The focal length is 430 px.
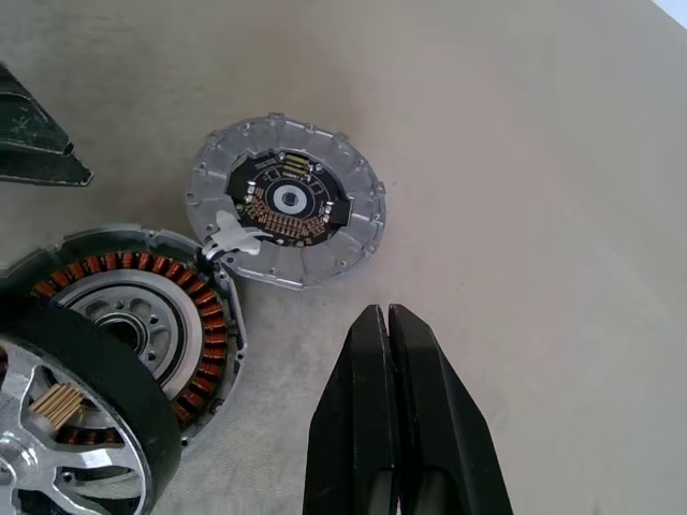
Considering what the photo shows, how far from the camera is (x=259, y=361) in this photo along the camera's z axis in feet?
0.608

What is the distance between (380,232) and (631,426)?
167 millimetres

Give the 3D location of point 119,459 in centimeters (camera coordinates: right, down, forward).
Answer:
(-5.7, 5.3, 10.9)

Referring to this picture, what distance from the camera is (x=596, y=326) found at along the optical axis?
9.61 inches

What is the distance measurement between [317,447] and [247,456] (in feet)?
0.394

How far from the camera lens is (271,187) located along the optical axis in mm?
196

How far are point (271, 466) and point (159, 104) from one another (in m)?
0.202

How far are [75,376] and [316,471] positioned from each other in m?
0.062

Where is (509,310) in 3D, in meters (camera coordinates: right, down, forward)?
(0.095, 0.030, 0.234)

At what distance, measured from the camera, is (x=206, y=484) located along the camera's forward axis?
16.2 centimetres

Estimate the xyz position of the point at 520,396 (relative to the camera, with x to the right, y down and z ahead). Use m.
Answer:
(0.091, 0.070, 0.210)

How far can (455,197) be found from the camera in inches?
10.45

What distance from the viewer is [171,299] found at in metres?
0.161

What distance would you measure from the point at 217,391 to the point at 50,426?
0.054 metres

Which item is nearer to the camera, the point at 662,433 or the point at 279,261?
the point at 279,261

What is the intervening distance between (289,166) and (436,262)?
0.320 feet

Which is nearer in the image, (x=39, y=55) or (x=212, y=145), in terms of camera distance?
(x=212, y=145)

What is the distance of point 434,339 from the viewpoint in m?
0.082

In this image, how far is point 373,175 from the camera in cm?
21.3

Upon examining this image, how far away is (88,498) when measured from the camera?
4.69 inches

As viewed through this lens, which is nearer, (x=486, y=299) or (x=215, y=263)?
(x=215, y=263)
